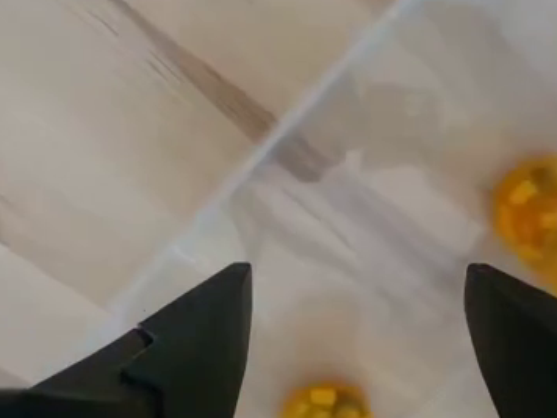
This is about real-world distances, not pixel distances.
Pixel column 532, row 379 and pixel column 102, row 63 sit about 5.8 inches from each other.
Along the depth axis, pixel column 346, row 373 lies beyond pixel column 17, row 41 by 1.6 inches.
Measured in 3D, the distance from pixel column 329, row 68 to pixel column 471, row 47 is 1.8 inches.
distance from pixel column 346, row 373 to pixel column 304, row 382 is roughly 0.7 inches
The depth of pixel column 471, row 47 is 6.3 inches.
Pixel column 102, row 63 lies at roughly 6.4 inches from the camera.
Between pixel column 304, row 382 and pixel column 329, row 68, the one lying at greater depth is pixel column 304, row 382.
